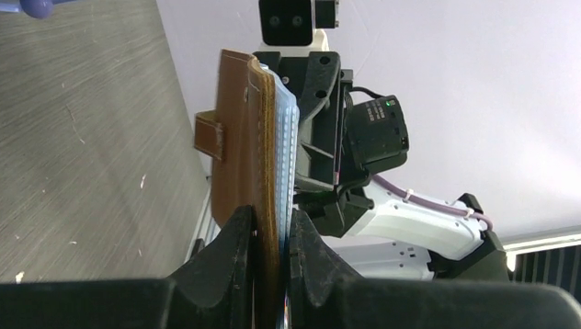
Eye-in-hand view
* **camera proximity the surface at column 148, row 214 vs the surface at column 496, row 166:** the surface at column 148, row 214
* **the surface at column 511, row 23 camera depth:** 743 millimetres
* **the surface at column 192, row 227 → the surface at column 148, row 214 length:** 176 millimetres
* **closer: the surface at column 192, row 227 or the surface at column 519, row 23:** the surface at column 192, row 227
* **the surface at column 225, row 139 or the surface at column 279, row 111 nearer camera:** the surface at column 279, row 111
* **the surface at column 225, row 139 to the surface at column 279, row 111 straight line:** 102 millimetres
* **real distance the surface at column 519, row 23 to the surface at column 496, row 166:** 290 millimetres
